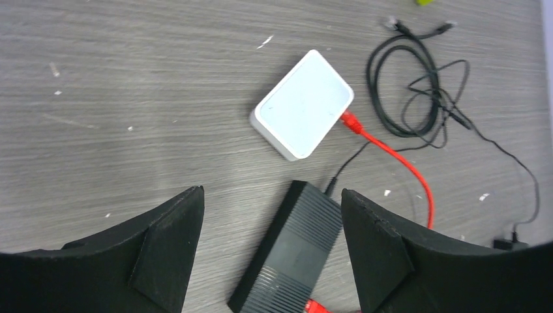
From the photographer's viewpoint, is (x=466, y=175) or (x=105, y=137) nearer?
(x=105, y=137)

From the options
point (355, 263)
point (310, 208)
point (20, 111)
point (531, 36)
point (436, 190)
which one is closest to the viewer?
point (355, 263)

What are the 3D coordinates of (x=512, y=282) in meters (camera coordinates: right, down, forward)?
(0.039, 0.020, 0.045)

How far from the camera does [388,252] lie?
8.6 centimetres

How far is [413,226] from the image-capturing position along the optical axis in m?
0.090

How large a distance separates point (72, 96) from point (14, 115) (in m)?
0.038

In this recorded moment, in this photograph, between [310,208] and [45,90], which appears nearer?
[45,90]

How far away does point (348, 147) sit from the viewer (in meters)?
0.341

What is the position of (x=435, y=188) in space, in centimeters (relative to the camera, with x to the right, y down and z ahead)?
(23.6, 4.5, 41.5)

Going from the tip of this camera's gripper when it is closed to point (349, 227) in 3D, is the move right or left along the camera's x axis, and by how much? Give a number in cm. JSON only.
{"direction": "right", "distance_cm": 3.6}

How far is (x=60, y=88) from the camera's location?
21.4cm

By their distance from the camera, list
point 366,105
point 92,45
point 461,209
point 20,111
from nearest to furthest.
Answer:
1. point 20,111
2. point 92,45
3. point 366,105
4. point 461,209

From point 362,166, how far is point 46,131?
31.6 centimetres

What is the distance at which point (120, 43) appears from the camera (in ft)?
0.766

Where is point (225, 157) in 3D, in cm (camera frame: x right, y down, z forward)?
(-4.9, -0.1, 27.1)

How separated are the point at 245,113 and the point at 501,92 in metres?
0.507

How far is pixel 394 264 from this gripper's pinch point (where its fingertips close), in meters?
0.078

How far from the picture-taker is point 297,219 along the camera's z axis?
27.5cm

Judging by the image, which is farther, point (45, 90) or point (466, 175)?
point (466, 175)

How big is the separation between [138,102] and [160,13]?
83mm

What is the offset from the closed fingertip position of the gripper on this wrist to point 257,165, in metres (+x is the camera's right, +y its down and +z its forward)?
(-0.016, -0.010, 0.137)

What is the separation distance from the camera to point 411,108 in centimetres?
39.7

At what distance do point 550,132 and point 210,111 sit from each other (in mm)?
732

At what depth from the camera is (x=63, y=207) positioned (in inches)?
8.35

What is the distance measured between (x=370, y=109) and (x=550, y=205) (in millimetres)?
533

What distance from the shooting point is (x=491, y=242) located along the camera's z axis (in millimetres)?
479

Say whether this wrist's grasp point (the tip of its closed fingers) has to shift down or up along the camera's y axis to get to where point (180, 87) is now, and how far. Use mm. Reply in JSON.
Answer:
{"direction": "up", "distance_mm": 82}
